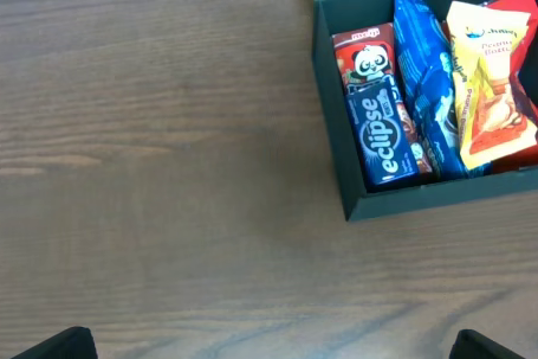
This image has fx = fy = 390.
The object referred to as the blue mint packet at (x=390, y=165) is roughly 8 cm long.
